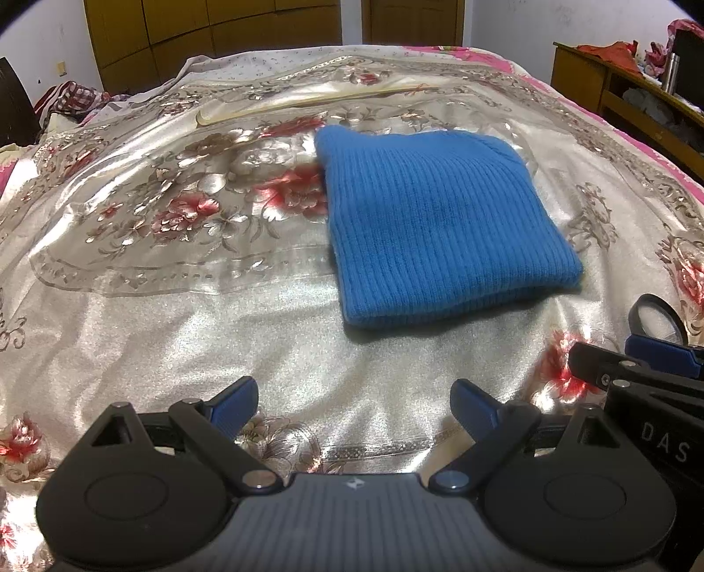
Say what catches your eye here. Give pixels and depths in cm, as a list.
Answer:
- blue ribbed knit garment [436,225]: 22.0 cm
- floral satin bedspread [176,308]: 22.1 cm

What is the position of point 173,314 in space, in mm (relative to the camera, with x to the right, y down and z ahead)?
(-134, 7, 217)

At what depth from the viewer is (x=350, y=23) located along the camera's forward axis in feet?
5.93

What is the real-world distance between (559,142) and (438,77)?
324 millimetres

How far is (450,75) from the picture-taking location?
584mm

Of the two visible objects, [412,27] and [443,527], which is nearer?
[443,527]

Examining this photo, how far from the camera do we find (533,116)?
447 mm

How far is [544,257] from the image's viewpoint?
0.20 m

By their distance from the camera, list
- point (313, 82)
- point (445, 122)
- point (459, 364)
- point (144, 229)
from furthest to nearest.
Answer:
point (313, 82), point (445, 122), point (144, 229), point (459, 364)

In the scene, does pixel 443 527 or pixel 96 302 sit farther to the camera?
pixel 96 302

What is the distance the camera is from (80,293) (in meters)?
0.23

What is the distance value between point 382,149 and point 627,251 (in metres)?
0.27

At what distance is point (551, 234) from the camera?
0.21 m

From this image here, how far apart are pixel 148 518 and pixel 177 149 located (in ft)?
1.71

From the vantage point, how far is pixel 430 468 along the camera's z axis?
0.487 feet

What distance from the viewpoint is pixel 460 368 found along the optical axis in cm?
18.9

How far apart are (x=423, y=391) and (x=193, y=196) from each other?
1.023 feet

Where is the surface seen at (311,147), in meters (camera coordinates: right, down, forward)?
(-0.052, -0.193, 0.366)
